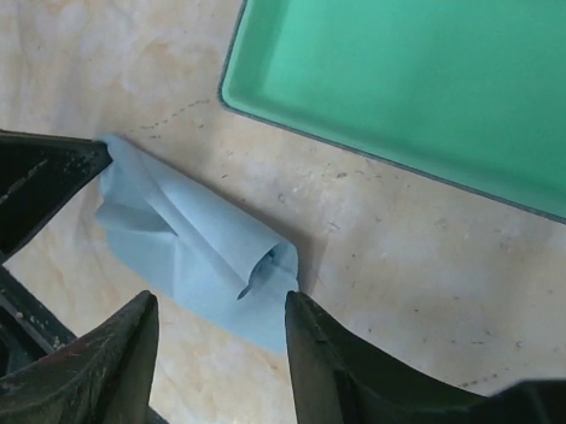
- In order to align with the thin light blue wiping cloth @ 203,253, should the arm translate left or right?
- left
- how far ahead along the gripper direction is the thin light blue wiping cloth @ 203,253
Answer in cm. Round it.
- 5 centimetres
